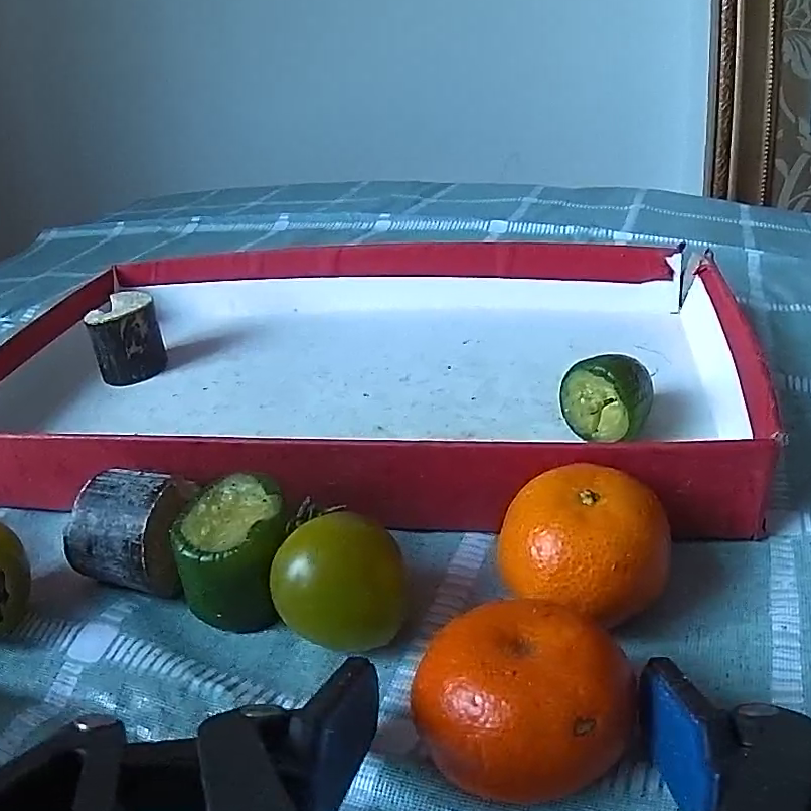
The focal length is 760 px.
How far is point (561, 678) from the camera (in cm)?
13.8
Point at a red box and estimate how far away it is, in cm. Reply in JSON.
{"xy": [413, 475], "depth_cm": 21.1}
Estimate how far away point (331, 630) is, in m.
0.175
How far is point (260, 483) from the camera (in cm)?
19.5
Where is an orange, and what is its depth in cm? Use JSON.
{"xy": [524, 688], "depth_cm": 13.7}
